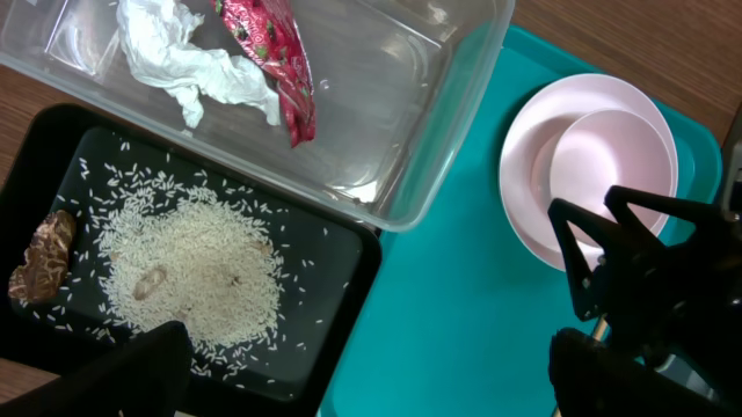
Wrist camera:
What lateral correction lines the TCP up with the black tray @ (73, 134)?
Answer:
Left by 23.6 centimetres.
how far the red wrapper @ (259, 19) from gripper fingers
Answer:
27.1 centimetres.
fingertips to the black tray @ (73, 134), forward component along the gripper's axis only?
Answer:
21.8 centimetres.
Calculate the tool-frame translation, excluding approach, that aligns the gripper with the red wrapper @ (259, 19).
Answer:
Left by 8.6 centimetres, then up by 7.7 centimetres.
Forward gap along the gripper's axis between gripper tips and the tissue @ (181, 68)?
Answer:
21.6 centimetres.
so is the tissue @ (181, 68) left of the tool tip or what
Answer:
Yes.
